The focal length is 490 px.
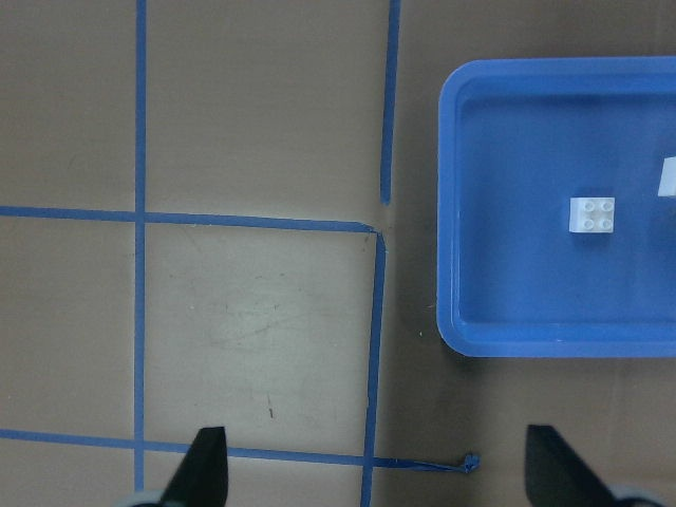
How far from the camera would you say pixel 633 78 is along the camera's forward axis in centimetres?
42.8

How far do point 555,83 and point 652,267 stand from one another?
198 mm

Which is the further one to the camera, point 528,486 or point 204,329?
point 204,329

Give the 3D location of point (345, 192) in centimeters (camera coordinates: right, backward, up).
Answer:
(0.5, -47.7, 6.1)

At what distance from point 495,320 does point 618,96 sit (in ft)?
0.776

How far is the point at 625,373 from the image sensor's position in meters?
0.480

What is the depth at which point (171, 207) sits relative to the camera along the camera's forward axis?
0.488 m

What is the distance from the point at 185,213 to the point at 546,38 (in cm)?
38.1

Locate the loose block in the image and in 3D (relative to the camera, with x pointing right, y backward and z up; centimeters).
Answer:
[592, 214], at (22.8, -44.5, 3.7)

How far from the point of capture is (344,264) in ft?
1.590

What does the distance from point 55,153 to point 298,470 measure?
40.6cm

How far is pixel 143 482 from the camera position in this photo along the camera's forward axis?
1.712 feet

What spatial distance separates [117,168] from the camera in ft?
1.597

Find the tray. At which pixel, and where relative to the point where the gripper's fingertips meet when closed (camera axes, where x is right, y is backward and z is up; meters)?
[549,297], offset (0.190, -0.315, 0.017)

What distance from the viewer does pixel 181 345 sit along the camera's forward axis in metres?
0.503

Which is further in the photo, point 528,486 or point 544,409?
point 544,409

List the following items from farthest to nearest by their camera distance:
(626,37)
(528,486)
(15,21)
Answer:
(15,21), (626,37), (528,486)

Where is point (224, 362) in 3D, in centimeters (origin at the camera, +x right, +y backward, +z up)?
(-11.9, -50.2, -11.0)

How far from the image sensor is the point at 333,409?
50.1cm
